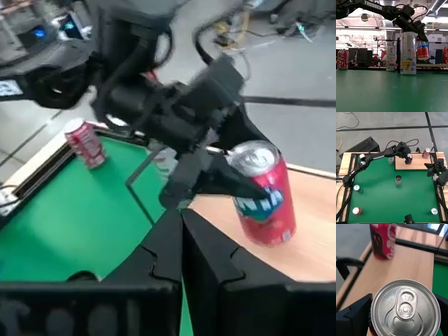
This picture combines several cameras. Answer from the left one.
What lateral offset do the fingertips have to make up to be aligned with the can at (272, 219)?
12.7 cm to the right
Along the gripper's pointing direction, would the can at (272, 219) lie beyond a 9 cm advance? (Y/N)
Y
